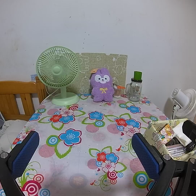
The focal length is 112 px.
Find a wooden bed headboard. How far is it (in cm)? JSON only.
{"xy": [6, 96], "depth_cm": 76.2}
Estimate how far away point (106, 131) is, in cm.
41.6
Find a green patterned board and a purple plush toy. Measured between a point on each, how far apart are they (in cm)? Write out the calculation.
Green patterned board: pixel (120, 67), depth ~ 71.9 cm
Purple plush toy: pixel (102, 86), depth ~ 64.7 cm
Gap across the image ~ 20.1 cm
Depth gap = 71.9 - 64.7 = 7.2 cm
Total distance = sqrt(gap across the image**2 + depth gap**2) = sqrt(20.1**2 + 7.2**2) = 21.4 cm
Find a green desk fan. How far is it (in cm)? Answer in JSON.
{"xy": [58, 74], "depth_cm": 51.2}
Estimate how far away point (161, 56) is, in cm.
66.4
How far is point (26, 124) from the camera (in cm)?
44.6
